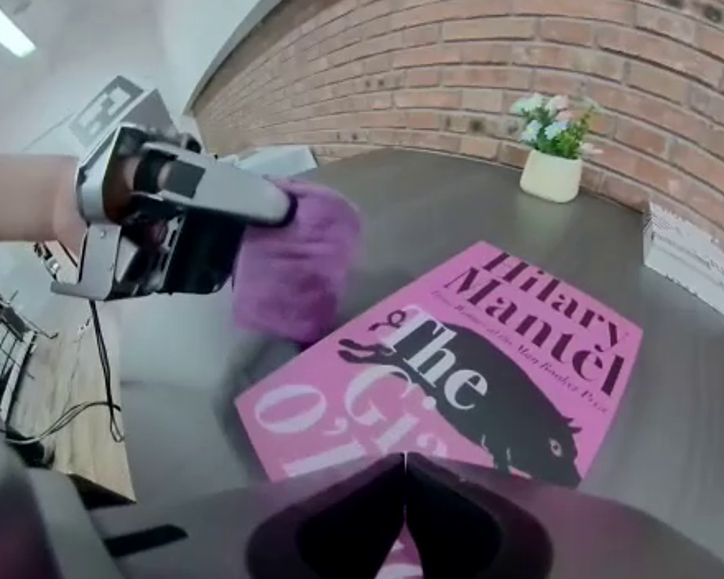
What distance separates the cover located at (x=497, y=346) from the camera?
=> Approximately 13.2cm.
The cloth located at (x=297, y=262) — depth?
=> Approximately 16.7cm.
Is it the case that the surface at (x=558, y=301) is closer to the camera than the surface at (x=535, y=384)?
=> No.
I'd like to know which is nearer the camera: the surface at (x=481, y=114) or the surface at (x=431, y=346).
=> The surface at (x=431, y=346).
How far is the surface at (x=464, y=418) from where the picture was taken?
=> Approximately 10.4cm.
